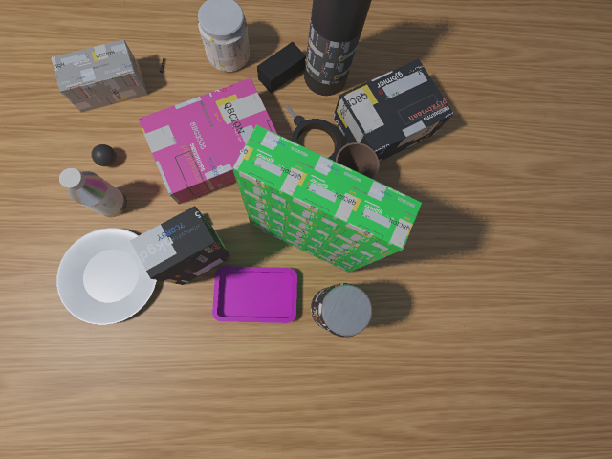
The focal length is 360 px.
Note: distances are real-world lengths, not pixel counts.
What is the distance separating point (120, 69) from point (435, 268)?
2.203 ft

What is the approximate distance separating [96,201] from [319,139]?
409mm

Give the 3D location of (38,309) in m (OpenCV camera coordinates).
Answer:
(-0.453, 0.135, 0.616)

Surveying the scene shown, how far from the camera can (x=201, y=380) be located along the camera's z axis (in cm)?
61.5

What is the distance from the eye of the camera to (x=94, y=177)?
1.841 feet

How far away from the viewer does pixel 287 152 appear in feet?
1.282

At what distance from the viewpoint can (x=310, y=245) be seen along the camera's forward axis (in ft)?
1.927

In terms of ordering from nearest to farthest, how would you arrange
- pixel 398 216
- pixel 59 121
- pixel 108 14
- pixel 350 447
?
pixel 398 216 < pixel 350 447 < pixel 59 121 < pixel 108 14

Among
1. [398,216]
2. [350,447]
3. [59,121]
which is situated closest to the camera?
[398,216]

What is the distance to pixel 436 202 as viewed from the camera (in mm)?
712

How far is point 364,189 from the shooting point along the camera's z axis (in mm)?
389

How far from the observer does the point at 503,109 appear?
76.6 cm

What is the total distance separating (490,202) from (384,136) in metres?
0.265

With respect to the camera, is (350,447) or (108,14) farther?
(108,14)

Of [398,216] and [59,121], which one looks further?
[59,121]

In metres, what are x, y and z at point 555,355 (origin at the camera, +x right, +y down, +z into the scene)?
(0.460, 0.232, 0.671)

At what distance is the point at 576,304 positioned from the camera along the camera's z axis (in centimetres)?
69.4

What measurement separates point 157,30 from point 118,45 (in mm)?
124

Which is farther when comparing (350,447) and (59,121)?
(59,121)

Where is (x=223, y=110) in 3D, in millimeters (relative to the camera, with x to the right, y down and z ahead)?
(-148, -212, 649)

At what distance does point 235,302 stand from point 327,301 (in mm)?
207

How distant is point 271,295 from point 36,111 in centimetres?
56.0

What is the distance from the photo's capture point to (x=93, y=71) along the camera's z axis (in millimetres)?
633
